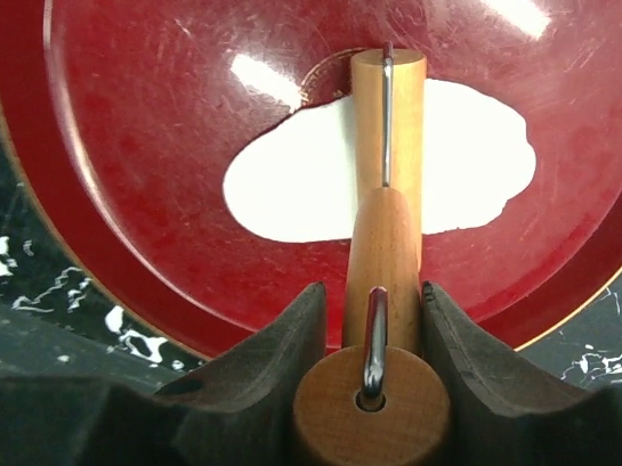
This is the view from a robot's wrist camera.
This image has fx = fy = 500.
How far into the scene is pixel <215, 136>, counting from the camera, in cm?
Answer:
It's about 24.1 centimetres away.
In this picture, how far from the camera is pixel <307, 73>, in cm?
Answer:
The depth is 22.3 centimetres.
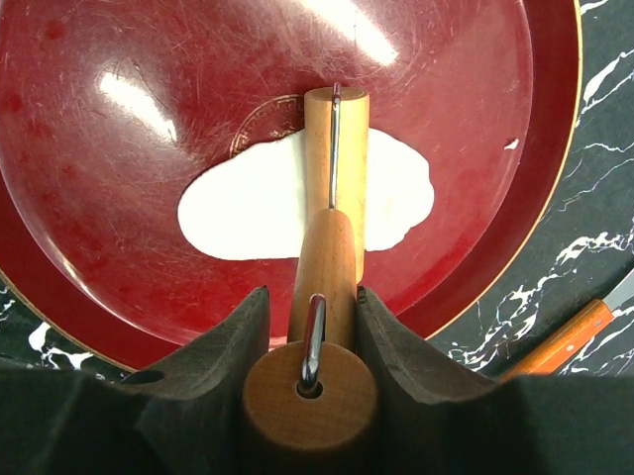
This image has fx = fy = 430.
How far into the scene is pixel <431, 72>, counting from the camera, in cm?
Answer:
It's about 22.4 centimetres away.
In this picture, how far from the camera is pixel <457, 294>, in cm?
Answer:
The depth is 29.1 centimetres.
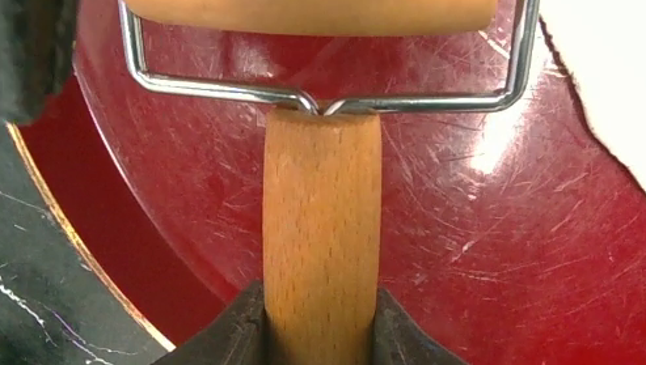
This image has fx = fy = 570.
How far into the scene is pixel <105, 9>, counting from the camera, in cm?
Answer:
It's about 15.6 centimetres away.
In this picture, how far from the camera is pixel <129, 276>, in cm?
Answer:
The depth is 14.7 centimetres.
